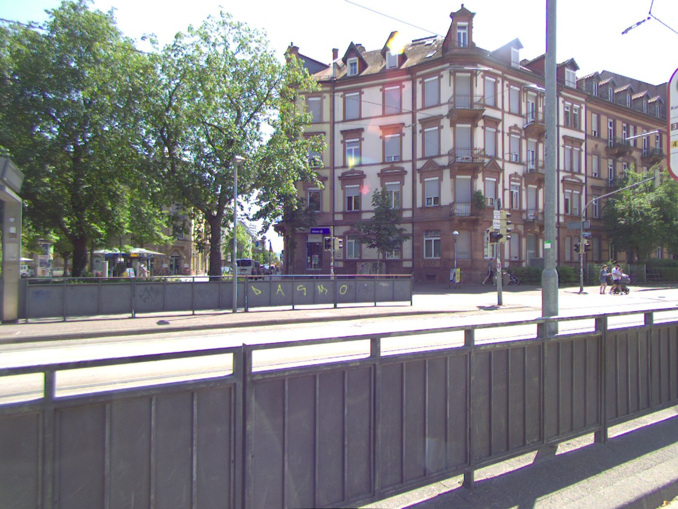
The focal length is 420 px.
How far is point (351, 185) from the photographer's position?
1338 inches

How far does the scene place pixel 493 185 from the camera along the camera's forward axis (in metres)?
31.2

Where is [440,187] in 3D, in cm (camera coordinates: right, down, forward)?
(739, -470, 3041)

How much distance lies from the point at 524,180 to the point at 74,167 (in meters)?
30.2

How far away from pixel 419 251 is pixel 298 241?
9984 mm

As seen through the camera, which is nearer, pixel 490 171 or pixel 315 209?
pixel 490 171

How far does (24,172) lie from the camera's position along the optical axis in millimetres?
15898

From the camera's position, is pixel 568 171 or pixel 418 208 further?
pixel 568 171

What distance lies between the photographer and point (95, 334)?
826 centimetres

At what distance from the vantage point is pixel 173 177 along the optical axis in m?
19.1

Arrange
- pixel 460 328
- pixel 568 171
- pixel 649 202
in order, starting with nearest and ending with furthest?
1. pixel 460 328
2. pixel 649 202
3. pixel 568 171

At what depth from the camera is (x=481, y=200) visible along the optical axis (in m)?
29.2

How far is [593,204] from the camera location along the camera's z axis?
1505 inches

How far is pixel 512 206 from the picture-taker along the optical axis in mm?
32165

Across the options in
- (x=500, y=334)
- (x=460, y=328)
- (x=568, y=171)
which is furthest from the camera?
(x=568, y=171)

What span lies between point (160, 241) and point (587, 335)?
2011 inches

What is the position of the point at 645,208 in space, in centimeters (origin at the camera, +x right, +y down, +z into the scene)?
(2370, -339, 3204)

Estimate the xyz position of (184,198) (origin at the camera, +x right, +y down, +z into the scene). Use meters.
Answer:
(-7.59, -2.64, 20.63)

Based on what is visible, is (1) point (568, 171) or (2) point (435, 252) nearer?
(2) point (435, 252)

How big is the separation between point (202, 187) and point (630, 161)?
137 feet

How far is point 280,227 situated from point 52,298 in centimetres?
2655

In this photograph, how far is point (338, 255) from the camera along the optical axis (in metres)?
34.2

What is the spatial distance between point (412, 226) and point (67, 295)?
82.7 feet
